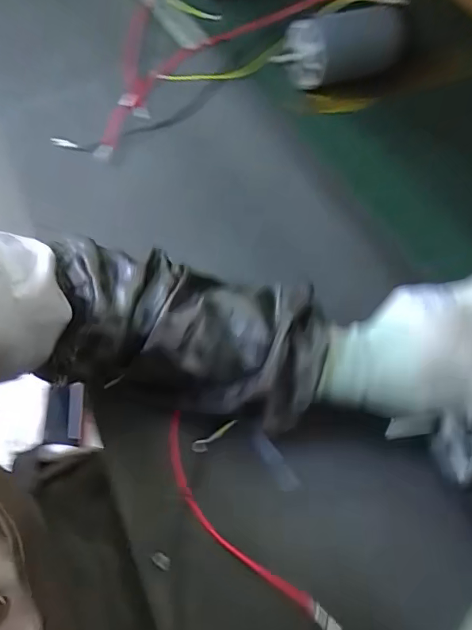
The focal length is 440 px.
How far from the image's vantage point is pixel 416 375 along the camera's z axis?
0.939ft

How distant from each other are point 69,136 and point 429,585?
193.2 centimetres

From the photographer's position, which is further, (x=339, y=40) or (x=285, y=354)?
(x=339, y=40)

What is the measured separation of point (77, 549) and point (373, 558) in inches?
8.44

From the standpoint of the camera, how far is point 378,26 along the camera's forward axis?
1.903ft

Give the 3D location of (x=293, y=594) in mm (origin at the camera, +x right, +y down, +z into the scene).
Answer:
(38, 185, 293)

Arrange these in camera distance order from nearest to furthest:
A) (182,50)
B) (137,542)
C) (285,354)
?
(285,354) → (137,542) → (182,50)

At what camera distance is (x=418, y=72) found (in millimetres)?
633

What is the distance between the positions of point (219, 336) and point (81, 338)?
0.093m

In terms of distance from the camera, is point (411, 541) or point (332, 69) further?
point (332, 69)

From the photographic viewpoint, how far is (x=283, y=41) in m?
0.627

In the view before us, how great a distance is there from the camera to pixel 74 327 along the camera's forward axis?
302 millimetres

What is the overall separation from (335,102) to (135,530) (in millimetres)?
570

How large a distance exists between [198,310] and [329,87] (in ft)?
1.483

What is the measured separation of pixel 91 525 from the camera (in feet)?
1.108

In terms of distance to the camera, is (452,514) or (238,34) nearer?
(452,514)

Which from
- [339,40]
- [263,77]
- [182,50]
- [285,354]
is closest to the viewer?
[285,354]

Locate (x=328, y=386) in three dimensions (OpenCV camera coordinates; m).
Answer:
(0.063, 0.049, 0.303)

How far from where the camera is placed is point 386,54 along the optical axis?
1.987 ft

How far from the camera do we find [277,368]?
0.286 m

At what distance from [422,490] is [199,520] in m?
0.163

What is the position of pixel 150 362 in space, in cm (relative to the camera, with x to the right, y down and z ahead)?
(-6.1, 3.4, 31.7)

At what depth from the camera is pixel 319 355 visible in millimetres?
285
